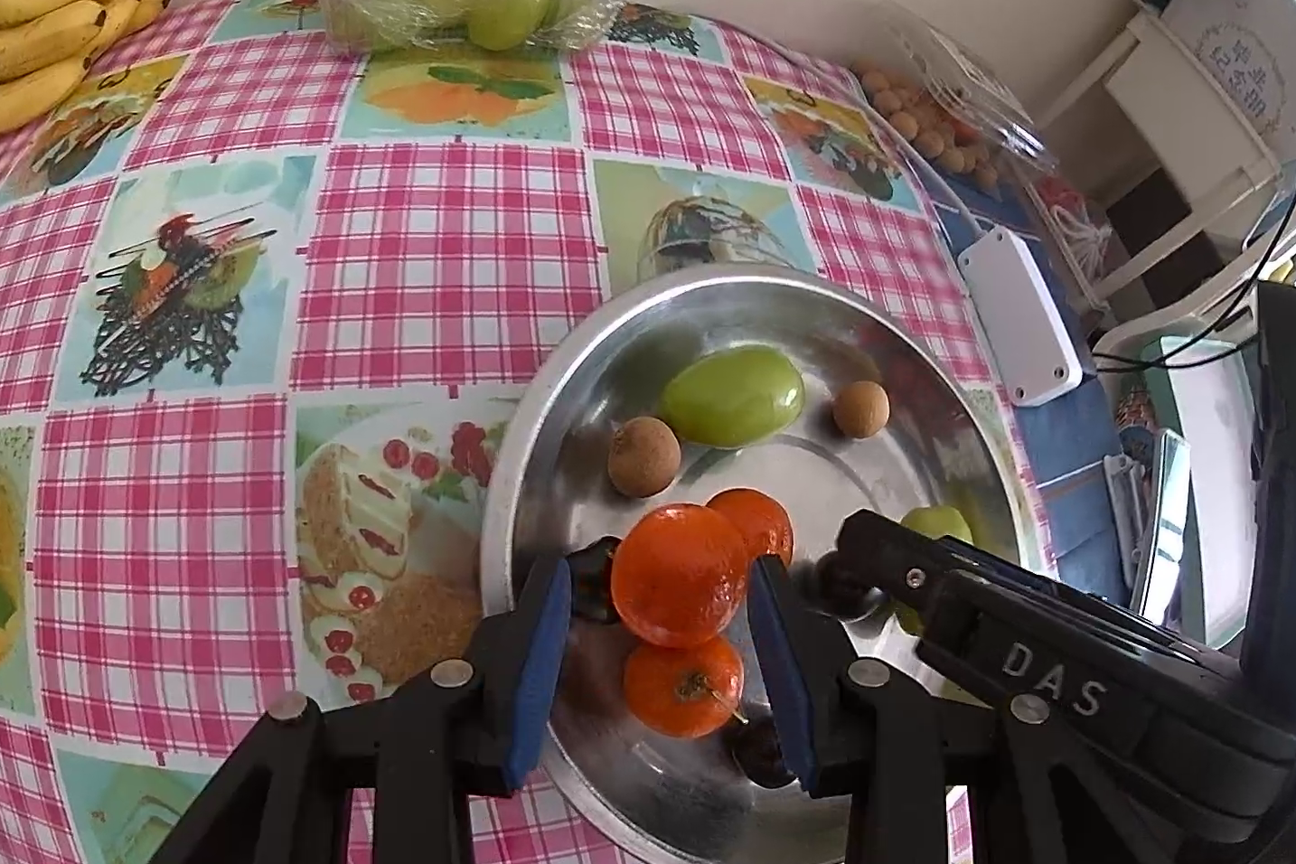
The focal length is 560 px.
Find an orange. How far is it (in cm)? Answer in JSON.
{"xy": [680, 693], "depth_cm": 14.7}
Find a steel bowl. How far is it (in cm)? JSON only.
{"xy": [669, 800], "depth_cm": 15.1}
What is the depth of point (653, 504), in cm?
19.8
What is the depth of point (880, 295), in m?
0.29
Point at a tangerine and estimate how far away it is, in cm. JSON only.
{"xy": [765, 526], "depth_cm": 17.6}
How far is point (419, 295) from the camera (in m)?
0.20
